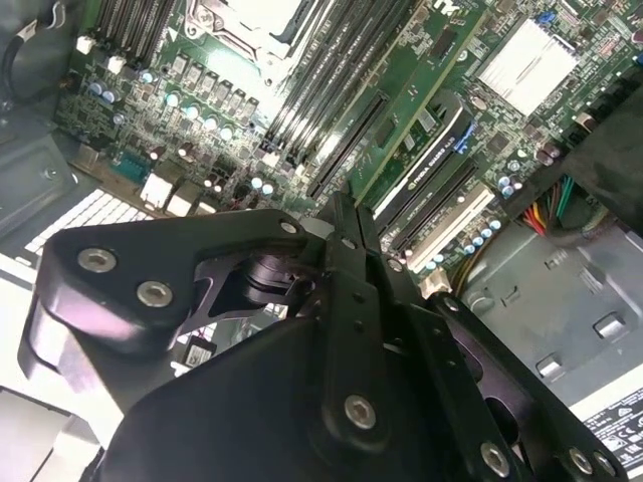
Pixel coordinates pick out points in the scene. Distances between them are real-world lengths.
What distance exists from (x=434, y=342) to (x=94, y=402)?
0.070 m

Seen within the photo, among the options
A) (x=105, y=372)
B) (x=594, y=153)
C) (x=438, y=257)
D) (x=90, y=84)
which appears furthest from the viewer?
(x=438, y=257)

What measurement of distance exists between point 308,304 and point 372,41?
20.3 cm

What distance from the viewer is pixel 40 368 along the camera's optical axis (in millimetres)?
79

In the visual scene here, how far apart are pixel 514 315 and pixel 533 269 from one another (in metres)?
0.035

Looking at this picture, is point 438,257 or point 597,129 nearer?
point 597,129

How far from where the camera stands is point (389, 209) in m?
0.232

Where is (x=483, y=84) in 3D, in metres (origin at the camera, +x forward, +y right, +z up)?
(0.258, 0.107, 0.100)

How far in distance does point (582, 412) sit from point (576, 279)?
7.5cm

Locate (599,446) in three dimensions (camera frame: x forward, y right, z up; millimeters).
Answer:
(90, 64, -48)

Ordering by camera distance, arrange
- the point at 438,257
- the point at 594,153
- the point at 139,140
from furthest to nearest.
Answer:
1. the point at 438,257
2. the point at 139,140
3. the point at 594,153

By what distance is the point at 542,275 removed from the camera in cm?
26.0

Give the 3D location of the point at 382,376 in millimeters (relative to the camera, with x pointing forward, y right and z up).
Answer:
(75, 12, -26)

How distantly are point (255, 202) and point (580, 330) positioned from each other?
230 mm

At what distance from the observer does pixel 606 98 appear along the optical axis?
25.6cm

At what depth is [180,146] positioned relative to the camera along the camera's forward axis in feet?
0.957

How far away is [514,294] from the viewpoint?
0.273 m

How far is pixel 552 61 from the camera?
239 mm

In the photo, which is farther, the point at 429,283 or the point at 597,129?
the point at 429,283

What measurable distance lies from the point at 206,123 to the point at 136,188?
73mm

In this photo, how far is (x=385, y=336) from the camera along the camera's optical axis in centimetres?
10.9

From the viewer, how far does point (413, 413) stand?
79mm

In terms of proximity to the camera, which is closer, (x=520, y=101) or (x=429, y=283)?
(x=520, y=101)
